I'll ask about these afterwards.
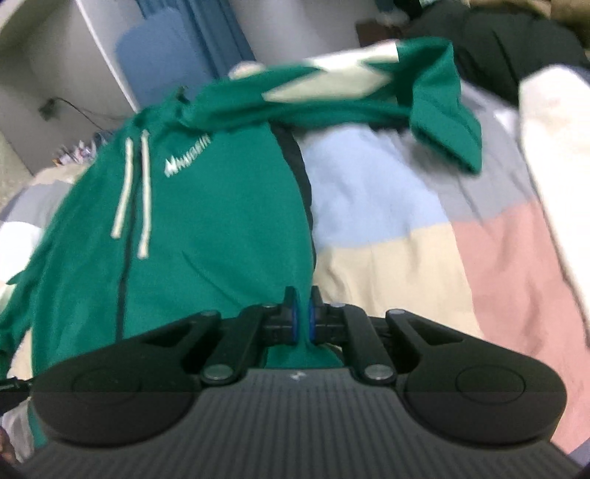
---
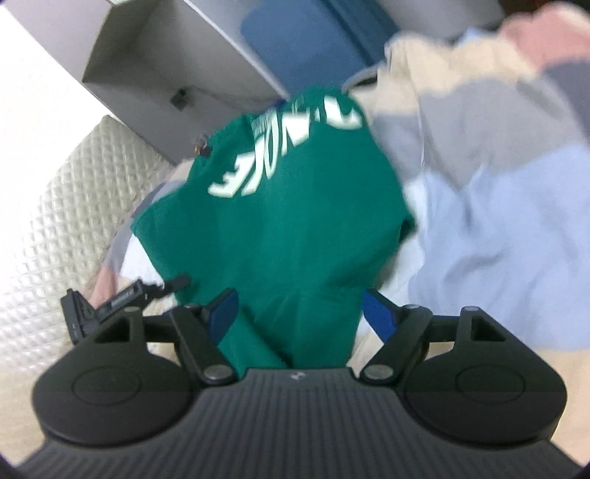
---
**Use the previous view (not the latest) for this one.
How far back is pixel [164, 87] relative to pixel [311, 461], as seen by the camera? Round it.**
1.06 m

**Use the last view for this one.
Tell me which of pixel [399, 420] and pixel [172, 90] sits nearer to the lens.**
pixel [399, 420]

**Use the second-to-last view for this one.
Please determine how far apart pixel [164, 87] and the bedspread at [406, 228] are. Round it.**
1.35 m

